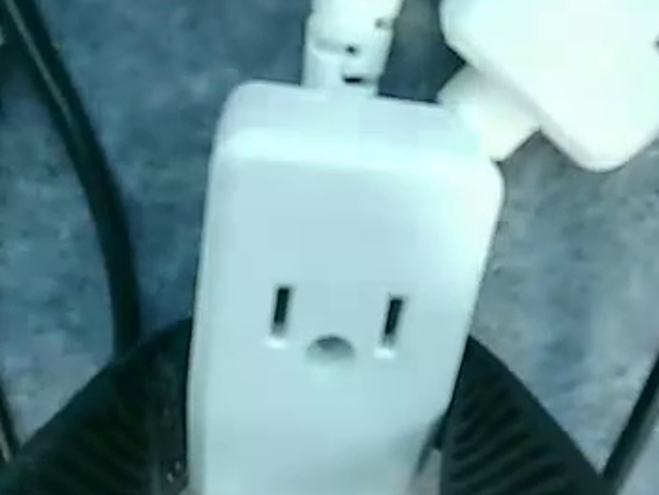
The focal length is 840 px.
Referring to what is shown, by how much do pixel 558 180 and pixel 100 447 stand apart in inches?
2.59

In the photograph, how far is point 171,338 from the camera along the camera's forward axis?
0.12 metres

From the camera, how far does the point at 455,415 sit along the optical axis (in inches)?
3.95

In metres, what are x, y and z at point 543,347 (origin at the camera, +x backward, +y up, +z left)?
(-0.120, -0.014, -0.030)

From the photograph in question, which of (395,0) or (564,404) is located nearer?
(395,0)

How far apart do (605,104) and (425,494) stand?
66mm

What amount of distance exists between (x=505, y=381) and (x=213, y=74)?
5.3 centimetres

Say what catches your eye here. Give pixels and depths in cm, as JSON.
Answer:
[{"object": "white socket block", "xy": [338, 285], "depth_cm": 9.0}, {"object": "slotted tap", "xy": [611, 23], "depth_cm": 9.0}]

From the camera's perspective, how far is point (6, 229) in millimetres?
117

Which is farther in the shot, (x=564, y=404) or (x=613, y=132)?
(x=564, y=404)

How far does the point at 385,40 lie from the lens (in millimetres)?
98

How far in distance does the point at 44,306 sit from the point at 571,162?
0.246ft

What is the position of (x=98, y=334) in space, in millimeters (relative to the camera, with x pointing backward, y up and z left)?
(-121, -12, 32)

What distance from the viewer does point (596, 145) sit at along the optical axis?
9.5cm

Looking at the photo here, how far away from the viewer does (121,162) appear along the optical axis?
0.11 meters

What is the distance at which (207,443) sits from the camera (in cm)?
9.9

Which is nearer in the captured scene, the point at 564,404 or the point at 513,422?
the point at 513,422

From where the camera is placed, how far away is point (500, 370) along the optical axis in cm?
10.3
